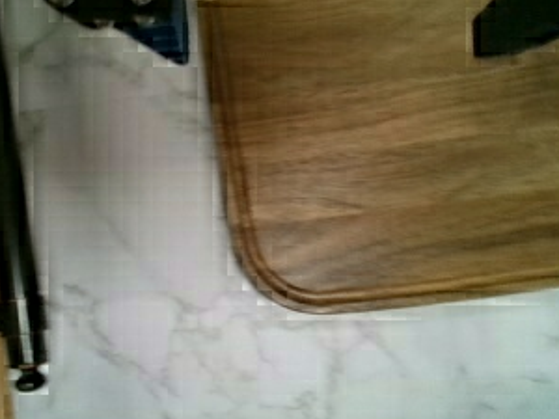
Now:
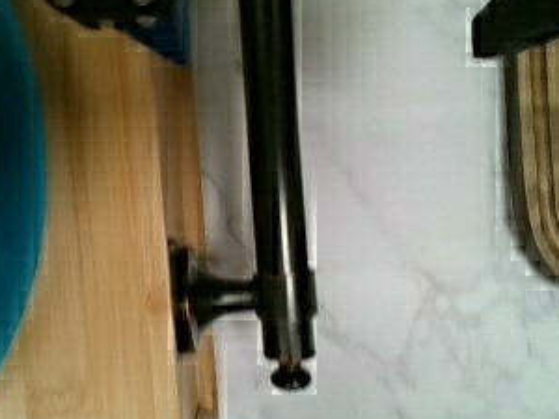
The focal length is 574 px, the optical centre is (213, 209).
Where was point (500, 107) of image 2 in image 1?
[220, 168]
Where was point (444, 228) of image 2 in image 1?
[188, 263]
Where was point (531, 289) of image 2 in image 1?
[256, 305]
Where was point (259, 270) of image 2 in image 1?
[1, 298]
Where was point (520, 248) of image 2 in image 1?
[245, 274]
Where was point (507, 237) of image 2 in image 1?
[234, 266]
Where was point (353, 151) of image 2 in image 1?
[115, 208]
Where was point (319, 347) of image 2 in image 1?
[98, 368]
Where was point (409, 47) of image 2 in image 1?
[151, 128]
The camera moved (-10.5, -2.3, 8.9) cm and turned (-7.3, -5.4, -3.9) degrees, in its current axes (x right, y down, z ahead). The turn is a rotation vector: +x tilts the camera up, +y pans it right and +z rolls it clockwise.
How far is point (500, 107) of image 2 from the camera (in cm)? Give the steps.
In image 1: (220, 168)
Lens distortion: small
Corrected for the turn = (220, 168) rotated by (7.3, 5.4, 3.9) degrees = (280, 95)
Disparity in x = 280 - 500 = -220 px
Pixels from centre = 280 - 213 = 67 px
Depth = (focal length × move right - pixels from centre × move ahead) / disparity = (574 × (-10.5) - 67 × 8.9) / (-220) = (-6027 - 596.3) / (-220) = -6623.3 / (-220) = 30.1 cm
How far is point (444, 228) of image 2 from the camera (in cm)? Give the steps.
In image 1: (188, 263)
Lens distortion: small
Corrected for the turn = (188, 263) rotated by (7.3, 5.4, 3.9) degrees = (241, 190)
Disparity in x = 241 - 444 = -203 px
Pixels from centre = 241 - 213 = 28 px
Depth = (focal length × move right - pixels from centre × move ahead) / disparity = (574 × (-10.5) - 28 × 8.9) / (-203) = (-6027 - 249.2) / (-203) = -6276.2 / (-203) = 30.9 cm
